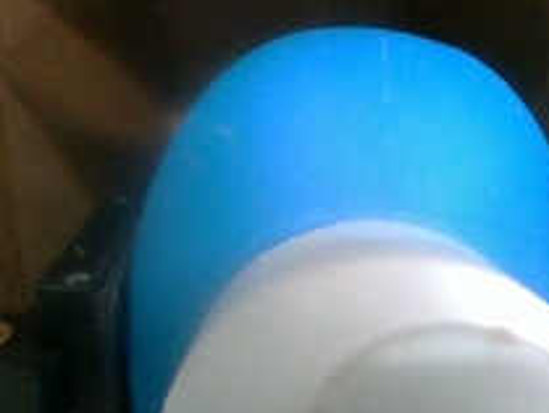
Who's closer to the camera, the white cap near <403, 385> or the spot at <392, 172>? the white cap near <403, 385>
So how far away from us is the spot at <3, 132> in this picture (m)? approximately 0.076 m
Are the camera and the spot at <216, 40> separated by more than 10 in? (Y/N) N
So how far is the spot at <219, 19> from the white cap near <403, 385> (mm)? approximately 188 mm
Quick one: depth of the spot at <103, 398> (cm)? approximately 7.6 cm
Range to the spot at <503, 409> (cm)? approximately 5.1 cm
